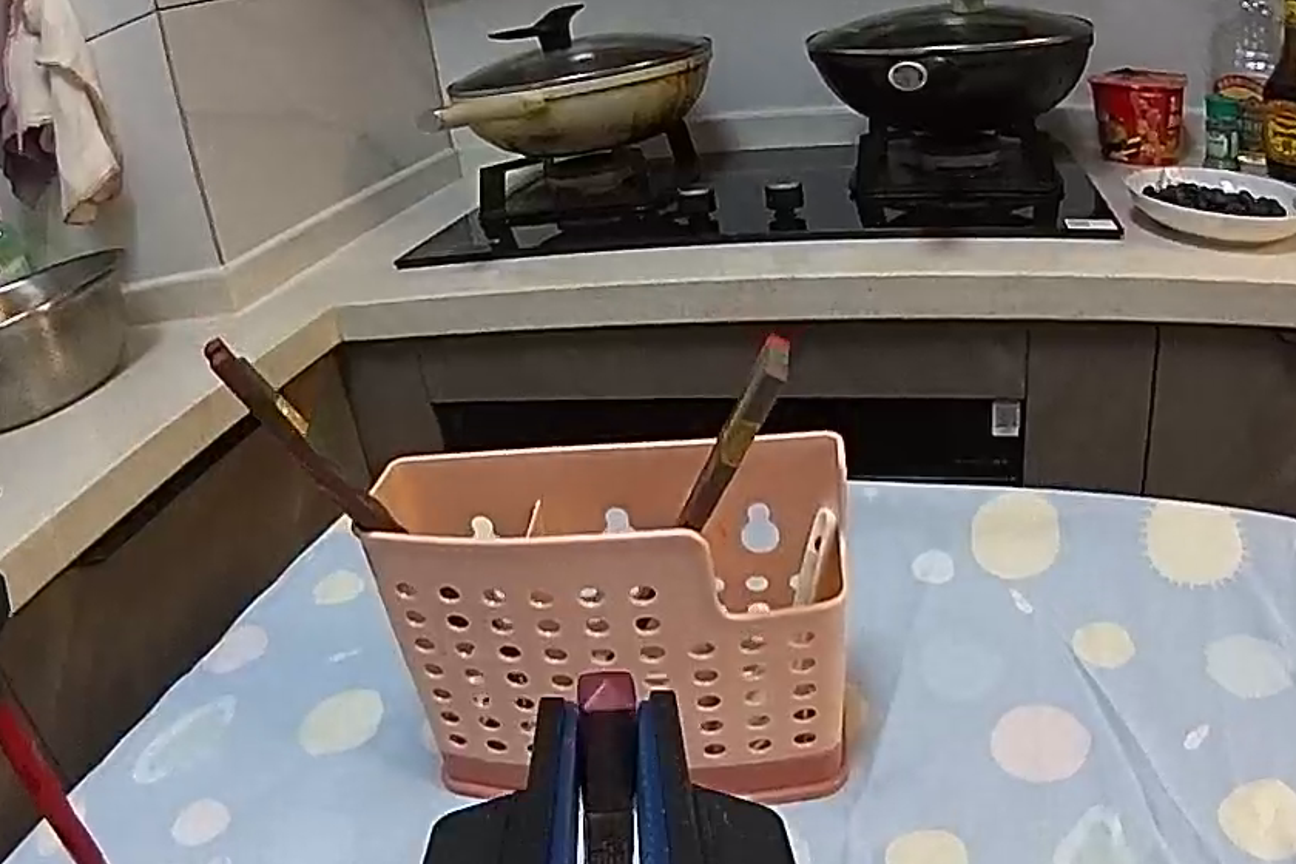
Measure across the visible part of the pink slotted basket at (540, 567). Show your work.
Real span ~ 17.7 cm
Edge pixels: (398, 640), (845, 613)
Span in the image = sqrt((845 - 398)**2 + (640 - 613)**2) = 448 px
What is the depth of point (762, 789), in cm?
39.5
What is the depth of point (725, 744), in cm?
38.2
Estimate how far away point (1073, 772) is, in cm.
37.1
